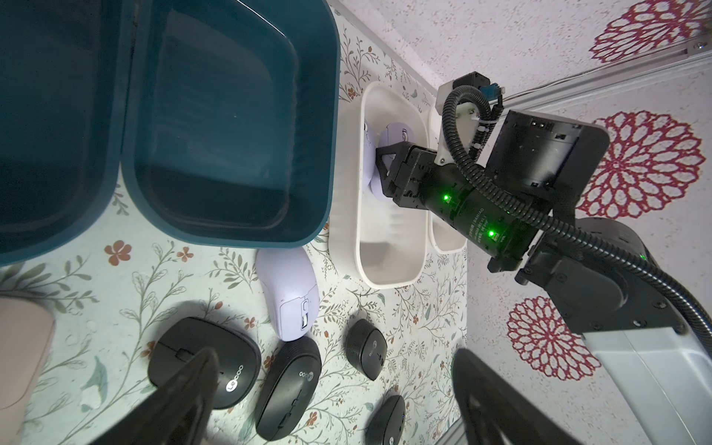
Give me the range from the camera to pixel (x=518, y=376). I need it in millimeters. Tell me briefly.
Its depth is about 631 mm.
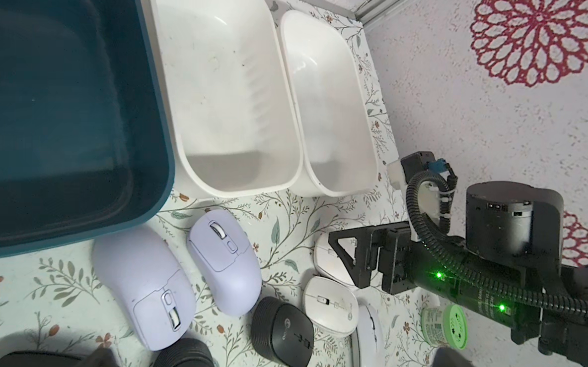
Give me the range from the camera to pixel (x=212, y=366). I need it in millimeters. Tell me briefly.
Its depth is about 307 mm.
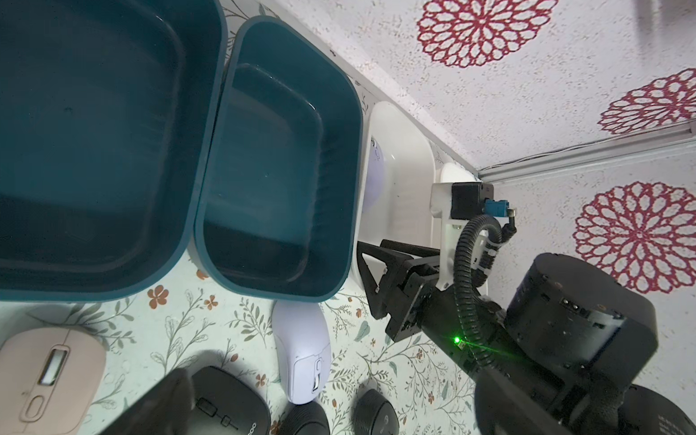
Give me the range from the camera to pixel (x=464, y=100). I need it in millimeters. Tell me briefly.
Its depth is about 577 mm.
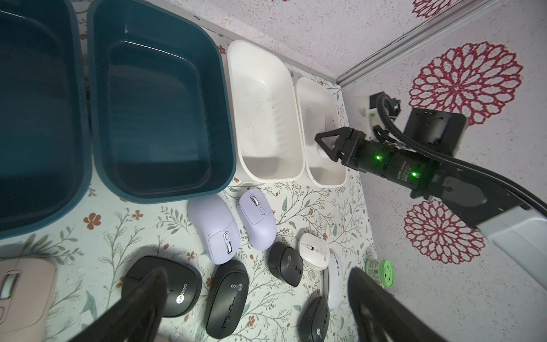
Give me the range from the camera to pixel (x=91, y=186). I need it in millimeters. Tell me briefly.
Its depth is about 233 mm.
